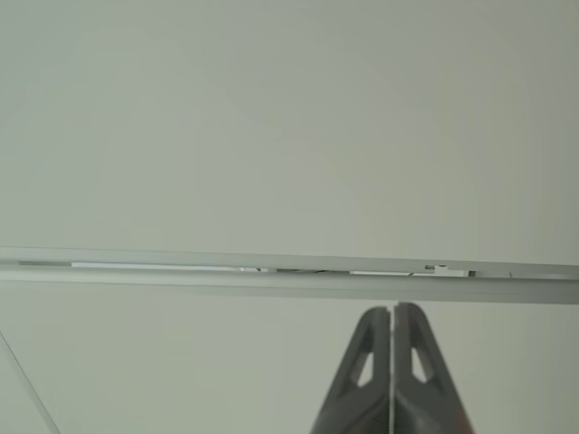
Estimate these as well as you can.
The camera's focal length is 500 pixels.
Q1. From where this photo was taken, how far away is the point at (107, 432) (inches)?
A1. About 42.4in.

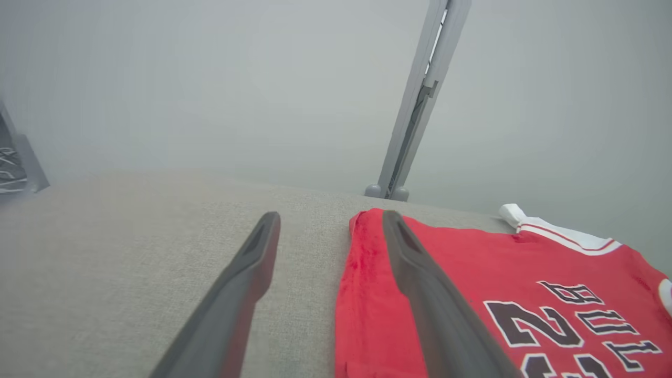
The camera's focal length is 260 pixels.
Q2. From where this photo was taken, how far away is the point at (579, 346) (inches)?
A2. About 8.1in.

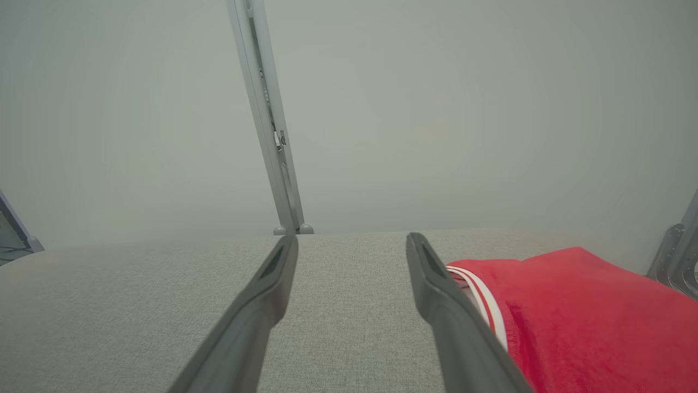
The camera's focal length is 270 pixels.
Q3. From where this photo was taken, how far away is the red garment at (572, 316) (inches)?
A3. About 7.7in.

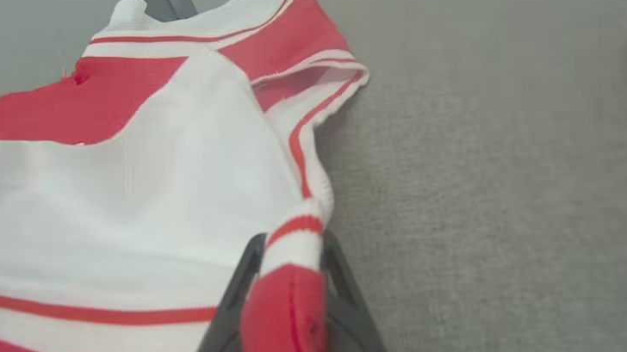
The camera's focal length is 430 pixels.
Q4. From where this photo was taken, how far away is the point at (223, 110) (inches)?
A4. About 6.6in.

